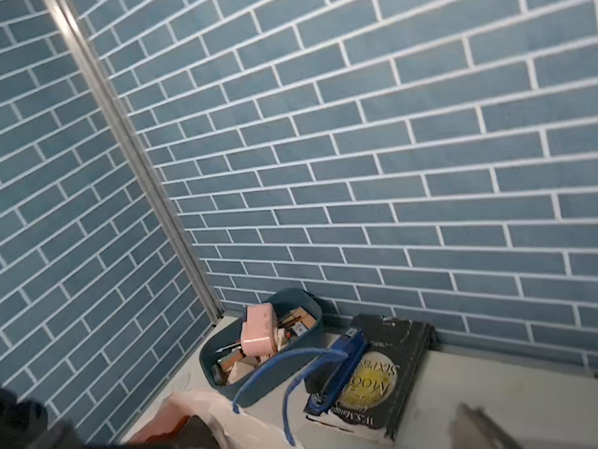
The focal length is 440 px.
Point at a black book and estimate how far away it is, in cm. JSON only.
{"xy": [370, 408], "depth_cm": 67.0}
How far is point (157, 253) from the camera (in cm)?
103.8
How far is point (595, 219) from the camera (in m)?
0.53
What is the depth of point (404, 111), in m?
0.61
